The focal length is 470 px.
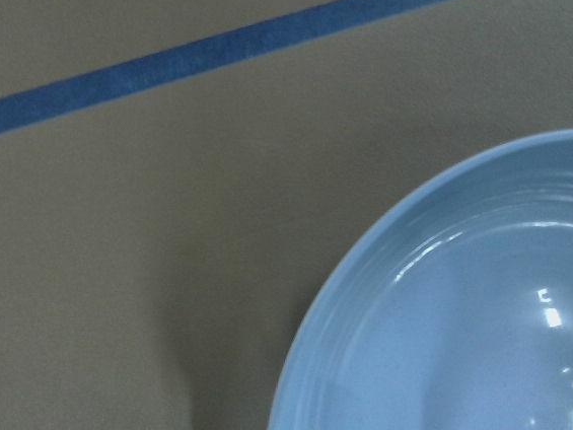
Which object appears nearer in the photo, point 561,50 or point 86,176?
point 86,176

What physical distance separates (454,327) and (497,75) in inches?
3.40

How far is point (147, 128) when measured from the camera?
14.5cm

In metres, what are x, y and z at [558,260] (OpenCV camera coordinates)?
(0.089, 0.015, 0.157)

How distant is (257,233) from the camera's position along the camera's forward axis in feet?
0.500

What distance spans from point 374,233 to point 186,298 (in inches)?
2.52

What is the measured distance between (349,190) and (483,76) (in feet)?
0.199

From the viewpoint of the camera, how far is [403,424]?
152 millimetres

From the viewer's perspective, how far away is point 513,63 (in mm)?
165

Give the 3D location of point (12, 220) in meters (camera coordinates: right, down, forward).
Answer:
(-0.082, 0.002, 0.140)

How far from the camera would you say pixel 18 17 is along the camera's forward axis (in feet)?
0.450

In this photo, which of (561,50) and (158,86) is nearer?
(158,86)

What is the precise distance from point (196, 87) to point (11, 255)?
0.076 m

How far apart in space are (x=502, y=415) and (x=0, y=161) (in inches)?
6.96

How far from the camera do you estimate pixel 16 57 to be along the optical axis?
138 mm

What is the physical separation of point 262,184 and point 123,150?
0.044 metres

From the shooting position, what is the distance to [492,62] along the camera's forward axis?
0.163m

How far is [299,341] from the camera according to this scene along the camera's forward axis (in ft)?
0.505

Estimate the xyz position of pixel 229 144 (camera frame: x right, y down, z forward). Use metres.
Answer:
(-0.018, -0.022, 0.150)

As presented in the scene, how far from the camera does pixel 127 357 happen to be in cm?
14.7
